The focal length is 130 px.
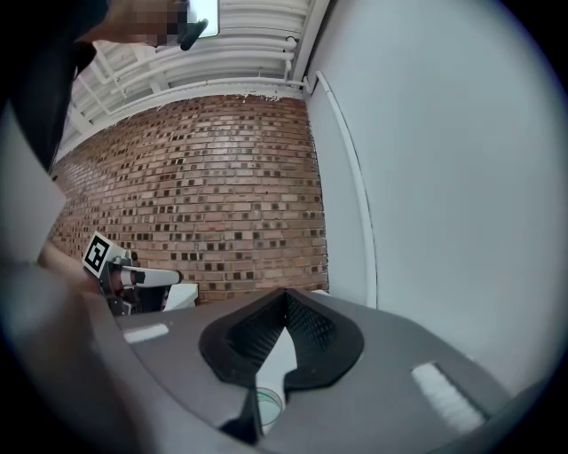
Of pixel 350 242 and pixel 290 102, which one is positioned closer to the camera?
pixel 350 242

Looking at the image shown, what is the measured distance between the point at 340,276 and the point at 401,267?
15.65 inches

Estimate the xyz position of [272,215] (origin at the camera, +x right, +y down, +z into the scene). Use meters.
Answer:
(-0.105, -0.037, 0.829)

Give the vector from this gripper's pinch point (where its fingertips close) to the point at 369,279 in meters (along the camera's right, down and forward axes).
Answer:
(0.326, 0.177, 0.353)

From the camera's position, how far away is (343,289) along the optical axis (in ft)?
2.166

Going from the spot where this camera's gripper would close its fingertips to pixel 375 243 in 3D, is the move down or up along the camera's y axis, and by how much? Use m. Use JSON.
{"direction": "down", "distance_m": 0.032}

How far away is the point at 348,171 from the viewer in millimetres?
618

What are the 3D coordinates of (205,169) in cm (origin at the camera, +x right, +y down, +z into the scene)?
(-56.2, -35.1, 78.4)

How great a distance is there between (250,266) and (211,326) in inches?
30.05

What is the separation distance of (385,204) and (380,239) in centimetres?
13.4

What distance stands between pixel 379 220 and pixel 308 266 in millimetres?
520

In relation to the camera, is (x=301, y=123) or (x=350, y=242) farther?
(x=301, y=123)

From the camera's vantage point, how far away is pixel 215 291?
26.93 inches

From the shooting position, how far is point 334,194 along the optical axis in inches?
30.18

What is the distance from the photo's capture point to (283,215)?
2.766 feet

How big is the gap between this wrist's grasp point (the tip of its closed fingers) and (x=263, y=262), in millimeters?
707

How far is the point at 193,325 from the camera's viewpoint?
1.74 inches

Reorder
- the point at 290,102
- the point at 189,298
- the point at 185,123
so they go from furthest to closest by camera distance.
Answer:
the point at 290,102 → the point at 185,123 → the point at 189,298

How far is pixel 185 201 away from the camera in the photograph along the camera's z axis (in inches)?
28.62

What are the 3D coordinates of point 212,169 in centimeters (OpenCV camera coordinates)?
(-51.2, -35.0, 79.5)

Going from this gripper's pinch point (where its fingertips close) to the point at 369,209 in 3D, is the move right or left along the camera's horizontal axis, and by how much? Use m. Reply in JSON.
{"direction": "right", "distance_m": 0.337}

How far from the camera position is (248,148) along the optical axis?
2.854ft

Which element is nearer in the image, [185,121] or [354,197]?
[354,197]

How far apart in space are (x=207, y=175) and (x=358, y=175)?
887 mm

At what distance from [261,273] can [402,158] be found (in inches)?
33.55

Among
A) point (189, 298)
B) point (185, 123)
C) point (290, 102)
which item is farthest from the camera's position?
point (290, 102)

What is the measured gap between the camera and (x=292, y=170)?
2.984 ft
